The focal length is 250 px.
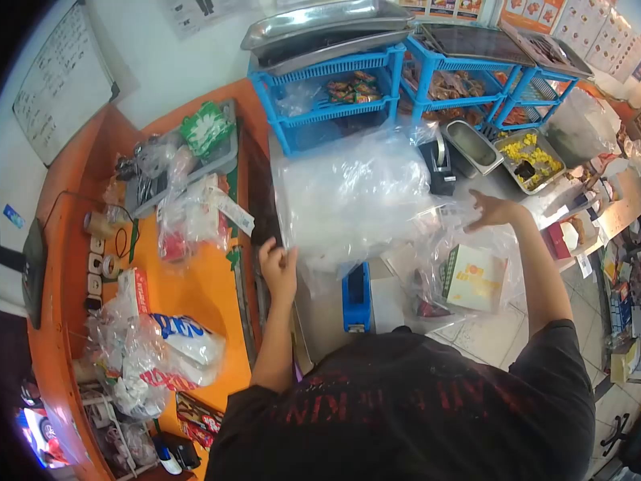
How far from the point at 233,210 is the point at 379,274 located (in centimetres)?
42.2

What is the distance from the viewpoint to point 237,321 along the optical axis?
0.58 meters

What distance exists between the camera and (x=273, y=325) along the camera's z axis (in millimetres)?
443

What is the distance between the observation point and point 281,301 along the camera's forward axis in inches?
18.15

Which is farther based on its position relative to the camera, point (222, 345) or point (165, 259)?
point (165, 259)

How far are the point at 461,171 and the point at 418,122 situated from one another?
0.568 ft

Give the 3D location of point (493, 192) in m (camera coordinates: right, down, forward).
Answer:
(0.495, -0.142, 0.576)

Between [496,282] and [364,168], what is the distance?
367 millimetres

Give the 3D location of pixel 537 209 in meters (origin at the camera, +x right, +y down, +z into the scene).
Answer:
(0.625, -0.095, 0.507)

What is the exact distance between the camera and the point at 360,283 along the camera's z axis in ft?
1.68

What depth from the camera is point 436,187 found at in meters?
0.55

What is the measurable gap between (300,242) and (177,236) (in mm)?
336

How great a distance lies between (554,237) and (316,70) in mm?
745

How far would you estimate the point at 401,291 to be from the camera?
1.741 feet

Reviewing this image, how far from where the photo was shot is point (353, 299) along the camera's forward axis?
20.00 inches

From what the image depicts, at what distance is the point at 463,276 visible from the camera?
0.37 meters

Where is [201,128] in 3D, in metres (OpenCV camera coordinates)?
(-0.358, -0.323, 0.612)

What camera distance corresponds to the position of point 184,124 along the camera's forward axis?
0.64 metres

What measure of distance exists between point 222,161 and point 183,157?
14.8 centimetres
